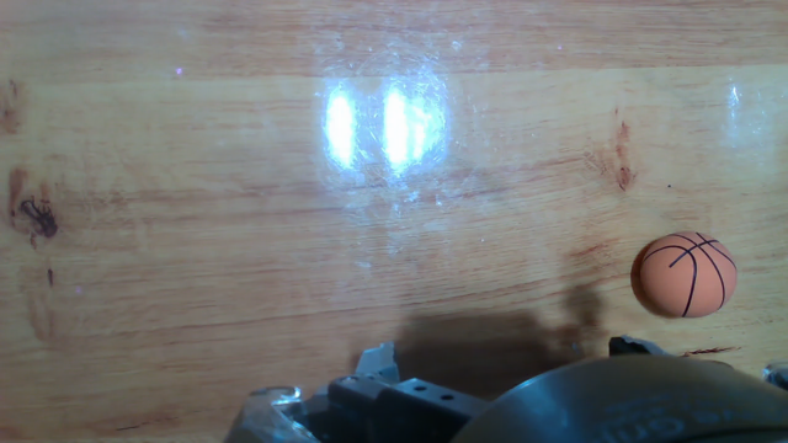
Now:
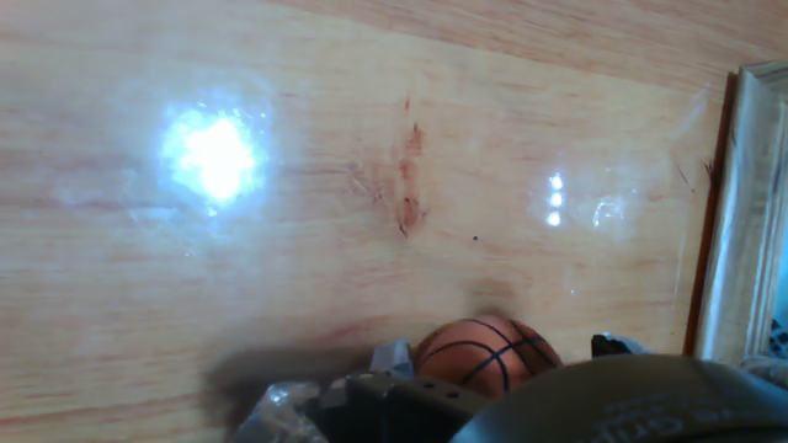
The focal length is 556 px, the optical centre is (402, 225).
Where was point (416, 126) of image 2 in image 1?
[623, 123]
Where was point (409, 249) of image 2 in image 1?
[626, 197]
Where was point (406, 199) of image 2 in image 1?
[622, 169]
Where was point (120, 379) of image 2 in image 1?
[483, 279]
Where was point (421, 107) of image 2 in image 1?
[625, 111]
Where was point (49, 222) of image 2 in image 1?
[441, 207]
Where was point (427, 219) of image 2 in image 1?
[637, 178]
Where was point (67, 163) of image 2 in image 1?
[444, 177]
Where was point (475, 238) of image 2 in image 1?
[669, 185]
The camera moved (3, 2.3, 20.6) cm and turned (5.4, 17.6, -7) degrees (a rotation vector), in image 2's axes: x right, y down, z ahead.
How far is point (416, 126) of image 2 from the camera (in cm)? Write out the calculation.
Same point in image 1: (623, 123)
Lens distortion: small
With the camera's turn undone = (623, 123) rotated by (-5.4, -17.6, 7) degrees = (447, 197)
Disparity in y = 197 − 126 = 71 px
Pixels from centre = 197 − 225 = -28 px
Depth = (focal length × move down − pixels from centre × move ahead) ÷ disparity = (556 × 2.3 − (-28) × 20.6) ÷ 71 = (1278.8 − (-576.8)) ÷ 71 = 1855.6 ÷ 71 = 26.1 cm
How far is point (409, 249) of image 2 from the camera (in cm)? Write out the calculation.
Same point in image 1: (626, 197)
Lens distortion: small
With the camera's turn undone = (626, 197) rotated by (-5.4, -17.6, 7) degrees = (443, 265)
Disparity in x = 443 − 409 = 34 px
Pixels from centre = 443 − 402 = 41 px
Depth = (focal length × move right − pixels from centre × move ahead) ÷ disparity = (556 × 3 − 41 × 20.6) ÷ 34 = (1668 − 844.6) ÷ 34 = 823.4 ÷ 34 = 24.2 cm
